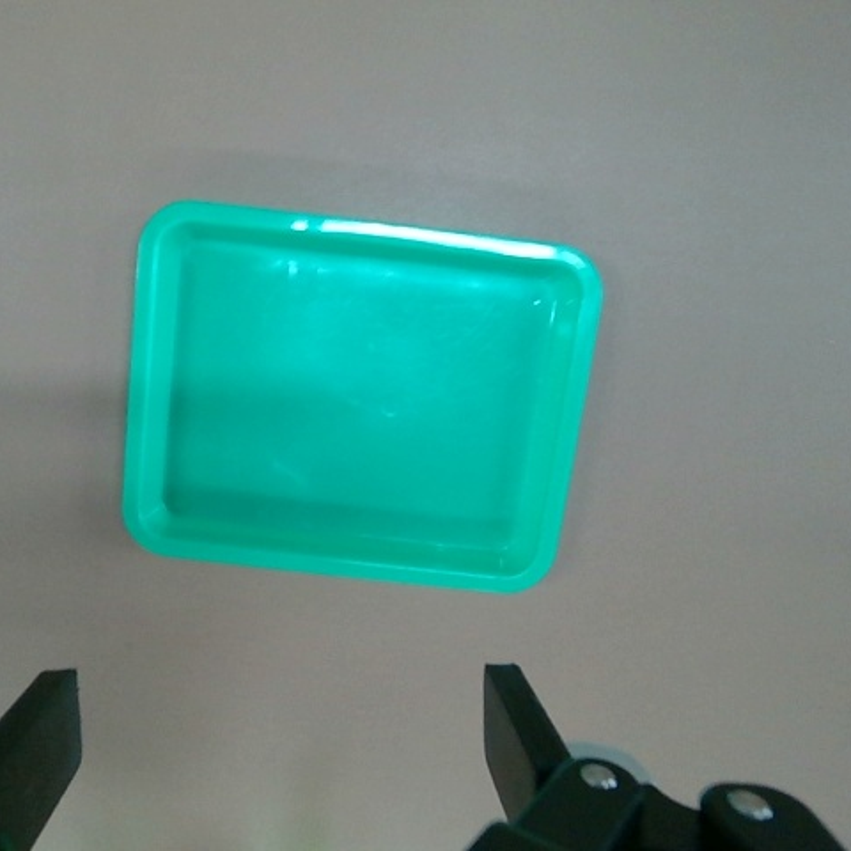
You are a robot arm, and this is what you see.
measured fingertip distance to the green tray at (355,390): 38 cm
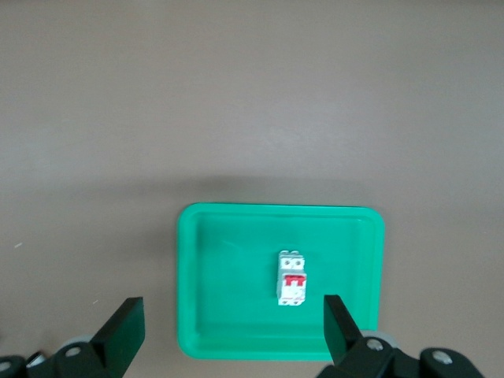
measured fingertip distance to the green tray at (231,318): 40 cm
